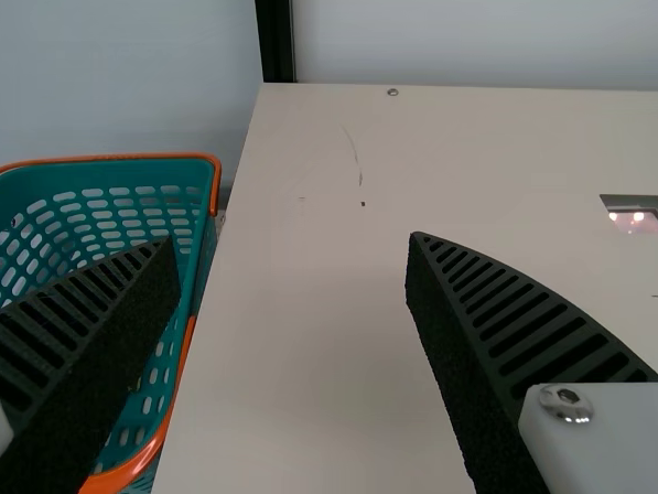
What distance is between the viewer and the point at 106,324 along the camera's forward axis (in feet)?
0.30

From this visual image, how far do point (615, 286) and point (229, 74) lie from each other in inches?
20.66

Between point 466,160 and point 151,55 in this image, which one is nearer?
point 466,160

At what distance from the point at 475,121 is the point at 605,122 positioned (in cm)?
15.3

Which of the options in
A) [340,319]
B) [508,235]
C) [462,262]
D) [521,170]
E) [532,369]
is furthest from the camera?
[521,170]

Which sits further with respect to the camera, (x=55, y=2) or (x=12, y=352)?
(x=55, y=2)

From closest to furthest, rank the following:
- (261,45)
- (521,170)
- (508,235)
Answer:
(508,235)
(521,170)
(261,45)

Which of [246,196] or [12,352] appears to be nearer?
[12,352]

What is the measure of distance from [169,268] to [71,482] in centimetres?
6.0

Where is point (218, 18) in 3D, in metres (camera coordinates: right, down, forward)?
(-0.141, -0.293, 0.540)

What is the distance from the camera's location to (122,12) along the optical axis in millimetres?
538

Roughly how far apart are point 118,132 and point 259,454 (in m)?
0.59

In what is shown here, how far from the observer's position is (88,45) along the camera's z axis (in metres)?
0.57

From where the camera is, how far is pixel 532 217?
0.40 m

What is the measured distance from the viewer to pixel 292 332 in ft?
1.07

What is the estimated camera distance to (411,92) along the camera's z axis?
54.2 centimetres

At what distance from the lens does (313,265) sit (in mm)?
366

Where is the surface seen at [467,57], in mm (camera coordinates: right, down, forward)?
(184, -250, 565)

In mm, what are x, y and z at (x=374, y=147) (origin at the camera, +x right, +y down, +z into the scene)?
(49, -109, 468)

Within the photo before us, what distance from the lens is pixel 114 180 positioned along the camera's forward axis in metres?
0.55

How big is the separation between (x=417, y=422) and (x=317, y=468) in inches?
2.76

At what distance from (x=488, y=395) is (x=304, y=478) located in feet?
0.72

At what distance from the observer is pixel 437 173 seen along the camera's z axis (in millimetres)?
442
